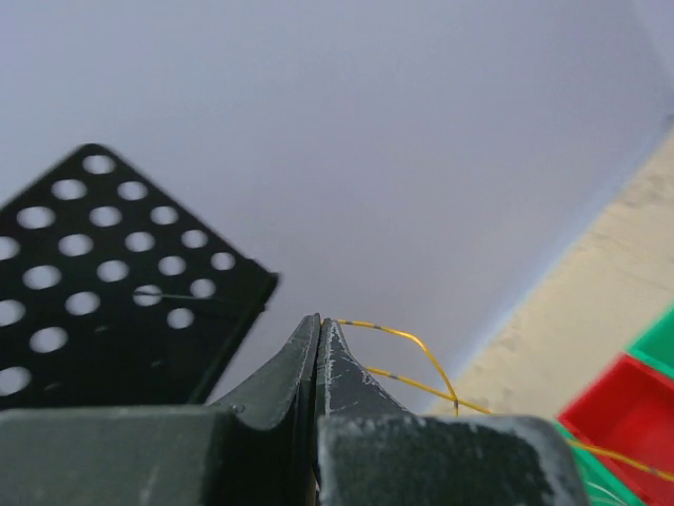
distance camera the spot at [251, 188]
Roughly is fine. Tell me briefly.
From the viewpoint of this photo, the spot at [251, 188] is 64 cm away.
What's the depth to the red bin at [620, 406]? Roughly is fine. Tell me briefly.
The range from the camera to the red bin at [620, 406] is 52 cm.
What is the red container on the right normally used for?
Holding or sorting small items
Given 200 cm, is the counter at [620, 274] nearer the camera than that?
yes
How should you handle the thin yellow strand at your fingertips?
Grip it gently and avoid snagging it
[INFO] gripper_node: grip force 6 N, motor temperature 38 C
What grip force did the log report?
6 N
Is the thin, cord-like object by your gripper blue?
No, it is yellow.
